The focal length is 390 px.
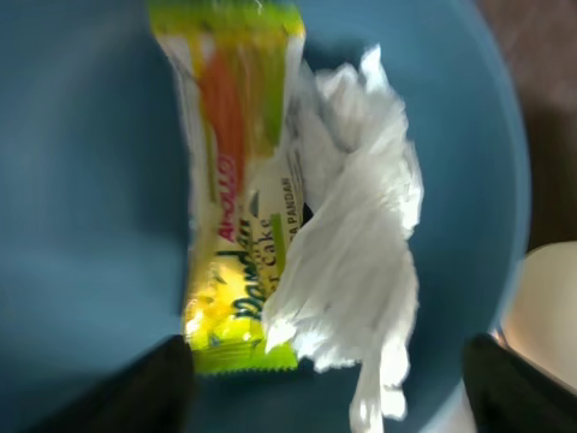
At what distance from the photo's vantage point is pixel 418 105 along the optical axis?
14.0cm

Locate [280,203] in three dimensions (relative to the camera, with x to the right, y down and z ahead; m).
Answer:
(-0.002, -0.004, 0.128)

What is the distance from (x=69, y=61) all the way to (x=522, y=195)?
16.2cm

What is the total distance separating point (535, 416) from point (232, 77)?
4.81 inches

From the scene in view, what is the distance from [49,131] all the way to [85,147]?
12 millimetres

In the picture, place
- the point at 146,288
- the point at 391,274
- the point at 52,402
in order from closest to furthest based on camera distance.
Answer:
the point at 391,274
the point at 52,402
the point at 146,288

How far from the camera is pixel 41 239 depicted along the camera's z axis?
0.501ft

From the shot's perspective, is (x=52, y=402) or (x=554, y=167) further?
(x=554, y=167)

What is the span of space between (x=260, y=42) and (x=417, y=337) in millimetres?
114

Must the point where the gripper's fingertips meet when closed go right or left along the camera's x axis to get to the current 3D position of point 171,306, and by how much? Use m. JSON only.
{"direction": "left", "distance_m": 0.054}

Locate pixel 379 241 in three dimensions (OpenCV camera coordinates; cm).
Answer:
(2.7, 0.7, 11.3)

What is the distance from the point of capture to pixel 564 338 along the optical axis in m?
0.12

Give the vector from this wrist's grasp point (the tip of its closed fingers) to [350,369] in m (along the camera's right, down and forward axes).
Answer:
(0.016, 0.024, 0.051)

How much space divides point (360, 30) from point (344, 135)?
0.04m

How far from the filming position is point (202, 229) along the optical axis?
0.13 m

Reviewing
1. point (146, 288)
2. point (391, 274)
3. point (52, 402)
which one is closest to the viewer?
point (391, 274)

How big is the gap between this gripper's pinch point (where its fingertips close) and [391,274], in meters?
0.03

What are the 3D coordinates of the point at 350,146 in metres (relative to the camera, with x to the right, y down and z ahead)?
(0.020, -0.022, 0.121)

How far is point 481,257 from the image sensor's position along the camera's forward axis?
0.12m

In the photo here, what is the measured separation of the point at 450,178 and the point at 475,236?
0.02m

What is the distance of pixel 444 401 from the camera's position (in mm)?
117

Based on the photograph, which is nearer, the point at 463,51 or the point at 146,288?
the point at 463,51

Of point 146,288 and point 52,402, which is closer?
point 52,402

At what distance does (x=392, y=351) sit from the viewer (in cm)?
11.3

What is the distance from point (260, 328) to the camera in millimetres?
131

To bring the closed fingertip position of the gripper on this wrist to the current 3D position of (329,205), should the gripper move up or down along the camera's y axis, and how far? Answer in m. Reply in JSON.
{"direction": "up", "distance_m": 0.037}

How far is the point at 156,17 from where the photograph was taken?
5.22 inches
